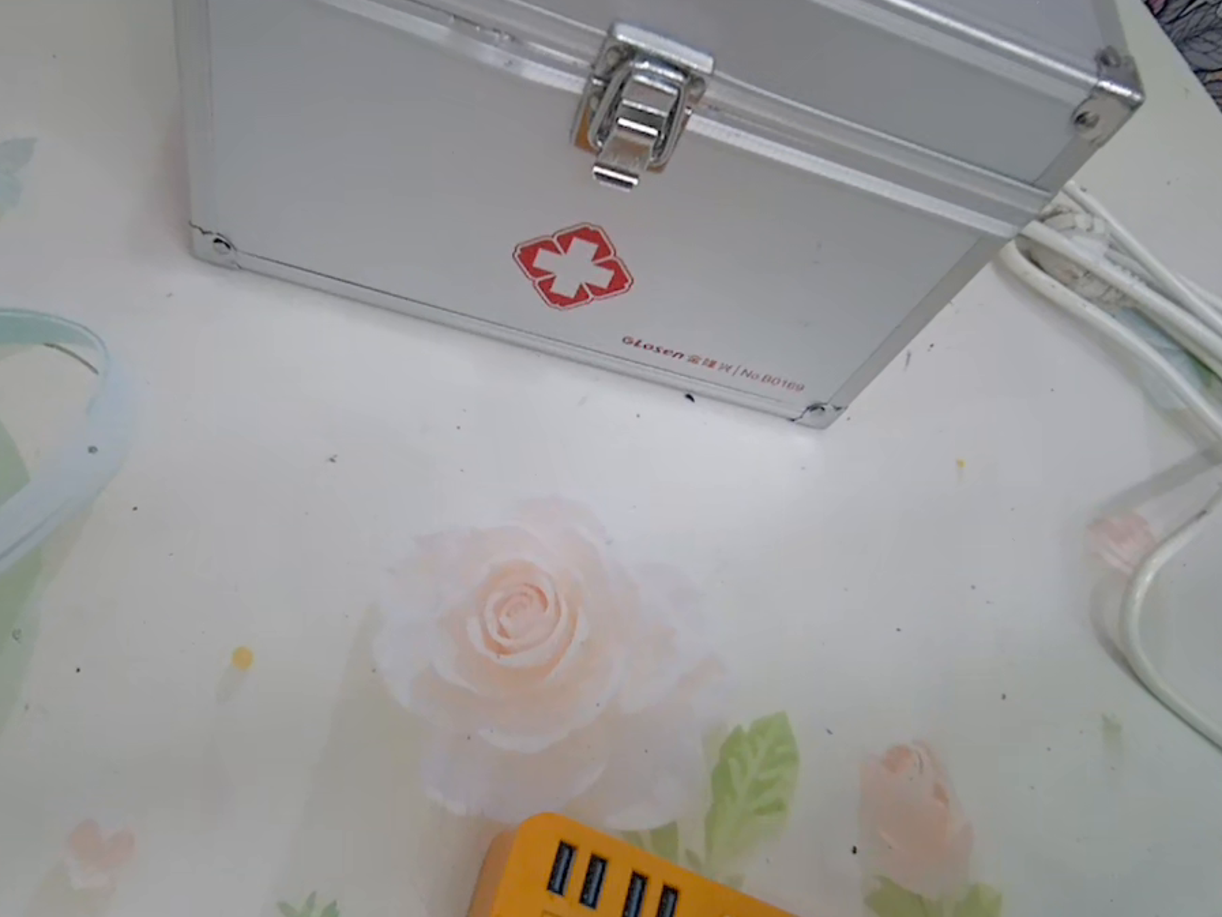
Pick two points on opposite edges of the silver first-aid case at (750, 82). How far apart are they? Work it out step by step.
Physical size ~ 26.1 cm
Endpoints: (181, 82), (1134, 82)
Size in the image = 1134 - 181 = 953 px
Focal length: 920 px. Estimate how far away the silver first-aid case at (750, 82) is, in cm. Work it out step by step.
Distance from the camera = focal length * physical size / size in the image = 920 * 26.1 / 953 = 25.2 cm
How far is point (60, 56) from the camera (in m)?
0.344
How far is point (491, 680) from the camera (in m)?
0.297
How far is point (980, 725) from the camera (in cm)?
34.8
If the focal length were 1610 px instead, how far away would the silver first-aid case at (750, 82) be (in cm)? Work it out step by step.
Distance from the camera = focal length * physical size / size in the image = 1610 * 26.1 / 953 = 44.1 cm
